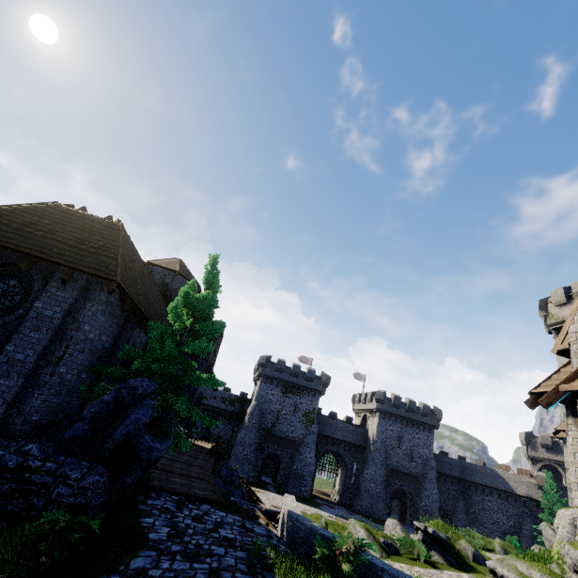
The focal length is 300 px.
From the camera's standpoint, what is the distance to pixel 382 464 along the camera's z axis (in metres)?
44.6

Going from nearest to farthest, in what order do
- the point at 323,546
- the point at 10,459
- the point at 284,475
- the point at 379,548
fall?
the point at 323,546 → the point at 10,459 → the point at 379,548 → the point at 284,475

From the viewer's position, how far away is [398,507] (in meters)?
48.2

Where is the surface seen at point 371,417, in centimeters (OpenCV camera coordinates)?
(1386, 2165, 4994)

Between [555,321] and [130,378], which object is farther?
[555,321]

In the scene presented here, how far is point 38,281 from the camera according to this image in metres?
10.4

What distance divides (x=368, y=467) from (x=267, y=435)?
16.3 m

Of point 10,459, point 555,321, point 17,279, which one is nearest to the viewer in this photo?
point 10,459

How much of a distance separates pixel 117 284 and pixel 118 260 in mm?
1275

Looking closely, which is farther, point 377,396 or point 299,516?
point 377,396

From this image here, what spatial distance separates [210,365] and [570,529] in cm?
2919

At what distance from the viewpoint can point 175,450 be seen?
1851 centimetres

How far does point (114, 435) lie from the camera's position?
8.78m

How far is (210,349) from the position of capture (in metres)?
12.8

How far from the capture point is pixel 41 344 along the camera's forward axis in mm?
9472

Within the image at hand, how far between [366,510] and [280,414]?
1746cm

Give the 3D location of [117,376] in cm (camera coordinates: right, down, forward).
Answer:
(-664, 342, 1165)

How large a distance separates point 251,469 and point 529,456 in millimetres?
42683

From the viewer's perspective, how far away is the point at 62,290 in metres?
10.2

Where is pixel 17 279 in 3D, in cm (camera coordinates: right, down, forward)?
(-958, -31, 1064)

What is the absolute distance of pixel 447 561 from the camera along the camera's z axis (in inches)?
670

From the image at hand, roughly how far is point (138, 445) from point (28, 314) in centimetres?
557

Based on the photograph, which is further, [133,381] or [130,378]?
[130,378]
